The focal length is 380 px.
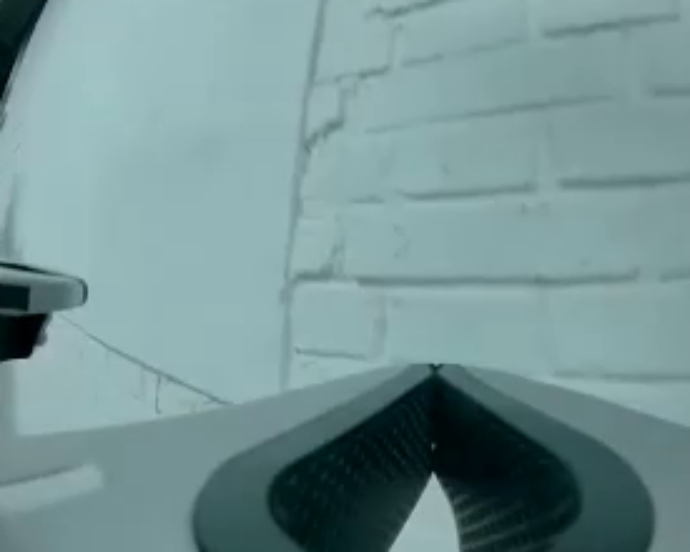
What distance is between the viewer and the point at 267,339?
0.39 m

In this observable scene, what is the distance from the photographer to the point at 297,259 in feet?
1.22

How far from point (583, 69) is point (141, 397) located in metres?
0.63

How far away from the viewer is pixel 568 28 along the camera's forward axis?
0.23 meters

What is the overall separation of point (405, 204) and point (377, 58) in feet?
0.50

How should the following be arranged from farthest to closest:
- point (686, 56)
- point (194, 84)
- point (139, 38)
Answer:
1. point (139, 38)
2. point (194, 84)
3. point (686, 56)

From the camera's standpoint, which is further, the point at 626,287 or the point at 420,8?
the point at 420,8

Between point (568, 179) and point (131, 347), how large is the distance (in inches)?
22.11

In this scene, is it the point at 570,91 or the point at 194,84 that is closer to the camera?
the point at 570,91

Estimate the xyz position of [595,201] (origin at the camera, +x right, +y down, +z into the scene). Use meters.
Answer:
(0.178, -0.048, 0.229)

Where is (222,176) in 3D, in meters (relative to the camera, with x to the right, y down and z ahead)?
(-0.145, -0.109, 0.435)

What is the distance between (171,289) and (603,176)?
18.73 inches

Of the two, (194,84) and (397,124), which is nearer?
(397,124)

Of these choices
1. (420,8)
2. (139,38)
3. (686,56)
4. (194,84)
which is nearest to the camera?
(686,56)

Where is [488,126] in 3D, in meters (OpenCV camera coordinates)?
(0.112, -0.119, 0.272)

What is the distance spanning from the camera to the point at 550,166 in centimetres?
24.6

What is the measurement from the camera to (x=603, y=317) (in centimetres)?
22.9

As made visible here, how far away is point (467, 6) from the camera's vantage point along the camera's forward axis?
27.8 centimetres

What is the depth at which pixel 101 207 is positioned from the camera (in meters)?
0.59

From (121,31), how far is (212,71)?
387 mm

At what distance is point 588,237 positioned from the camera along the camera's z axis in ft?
0.76

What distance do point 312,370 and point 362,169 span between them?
0.19 meters

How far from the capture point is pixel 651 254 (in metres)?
0.21
